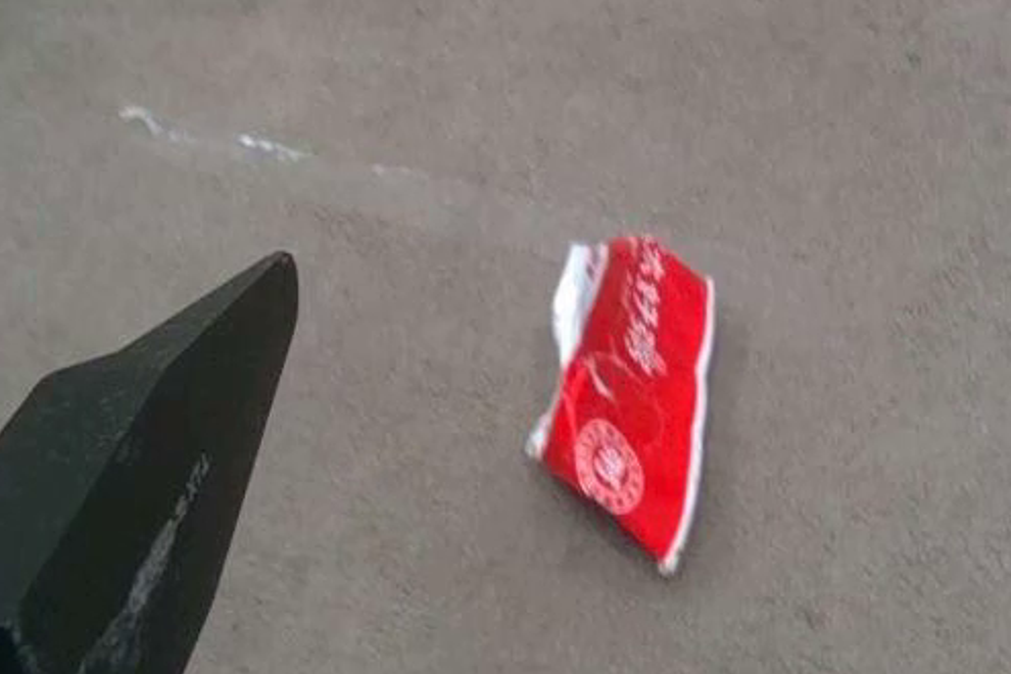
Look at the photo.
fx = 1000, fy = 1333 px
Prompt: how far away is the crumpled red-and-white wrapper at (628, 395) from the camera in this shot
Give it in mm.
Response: 539 millimeters

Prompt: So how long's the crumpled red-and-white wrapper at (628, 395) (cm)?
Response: 15.1 centimeters

